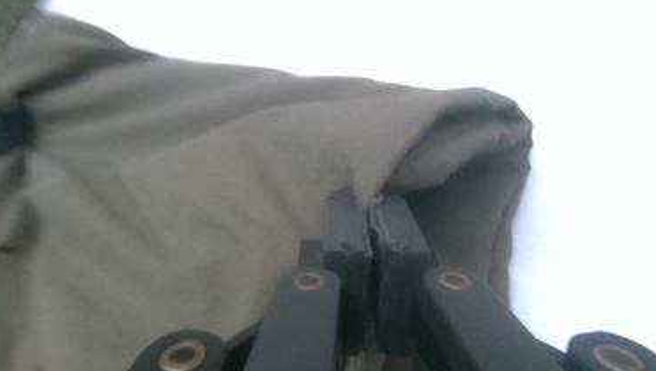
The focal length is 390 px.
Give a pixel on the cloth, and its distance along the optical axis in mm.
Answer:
(430, 147), 111 mm

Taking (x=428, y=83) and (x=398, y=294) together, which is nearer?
(x=398, y=294)

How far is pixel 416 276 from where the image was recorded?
0.08 m

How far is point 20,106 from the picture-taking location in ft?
0.64

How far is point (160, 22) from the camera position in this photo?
27.0 cm

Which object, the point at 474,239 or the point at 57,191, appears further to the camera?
the point at 57,191

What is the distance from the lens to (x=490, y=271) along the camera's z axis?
0.14 metres

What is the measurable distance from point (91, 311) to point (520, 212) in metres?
0.18

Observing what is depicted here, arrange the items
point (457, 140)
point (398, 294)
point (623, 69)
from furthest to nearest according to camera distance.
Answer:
1. point (623, 69)
2. point (457, 140)
3. point (398, 294)

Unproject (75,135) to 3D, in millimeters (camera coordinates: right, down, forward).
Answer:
(-129, -26, 195)

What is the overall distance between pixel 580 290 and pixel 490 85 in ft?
0.31

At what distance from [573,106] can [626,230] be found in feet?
0.18

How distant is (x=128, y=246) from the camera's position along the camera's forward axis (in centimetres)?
16.5

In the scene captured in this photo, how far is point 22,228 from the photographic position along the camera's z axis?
183 millimetres

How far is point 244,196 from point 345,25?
12.6 cm

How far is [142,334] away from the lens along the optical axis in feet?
0.48

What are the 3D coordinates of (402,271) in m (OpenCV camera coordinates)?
(0.015, 0.017, 0.076)

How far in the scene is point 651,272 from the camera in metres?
0.14
